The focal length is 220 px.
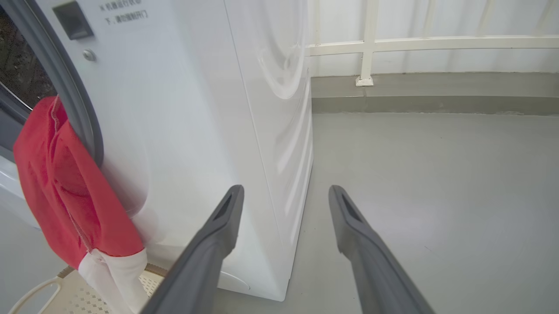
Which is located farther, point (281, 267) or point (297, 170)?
point (297, 170)

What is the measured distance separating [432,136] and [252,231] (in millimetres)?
843

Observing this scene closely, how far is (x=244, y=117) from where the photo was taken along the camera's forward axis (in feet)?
0.628

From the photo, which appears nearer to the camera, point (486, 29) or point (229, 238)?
point (229, 238)

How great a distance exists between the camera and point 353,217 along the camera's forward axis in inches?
3.23

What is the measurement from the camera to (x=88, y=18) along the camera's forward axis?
0.453 feet

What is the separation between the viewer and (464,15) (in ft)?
2.796

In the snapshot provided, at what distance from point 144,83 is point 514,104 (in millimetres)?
1244

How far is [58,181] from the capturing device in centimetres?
24.7

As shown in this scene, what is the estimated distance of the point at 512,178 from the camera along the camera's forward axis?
0.595 m

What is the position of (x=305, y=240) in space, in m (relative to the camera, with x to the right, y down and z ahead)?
(0.068, 0.165, 0.537)

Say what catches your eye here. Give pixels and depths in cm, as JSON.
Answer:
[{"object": "white railing", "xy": [367, 43], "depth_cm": 92.6}]

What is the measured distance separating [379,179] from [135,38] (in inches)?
26.67

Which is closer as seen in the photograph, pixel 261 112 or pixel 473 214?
pixel 261 112

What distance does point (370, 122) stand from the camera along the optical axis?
0.911m

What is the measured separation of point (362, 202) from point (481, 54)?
1.055 meters

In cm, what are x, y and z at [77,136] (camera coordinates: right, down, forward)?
(-22.3, -4.3, 22.9)

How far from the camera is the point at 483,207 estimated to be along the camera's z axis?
541 millimetres
